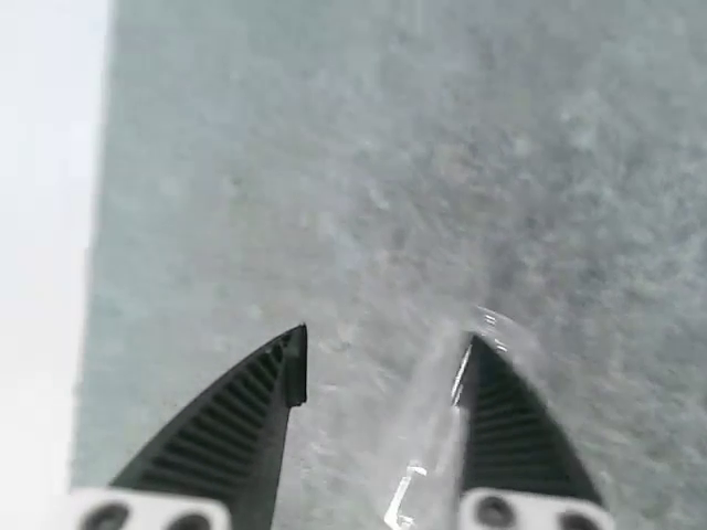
Pixel x=441, y=464 lies at roughly 222 millimetres from the camera.
The depth at pixel x=608, y=358 is 179 millimetres.
Pixel x=325, y=31 is at a depth of 264 millimetres.
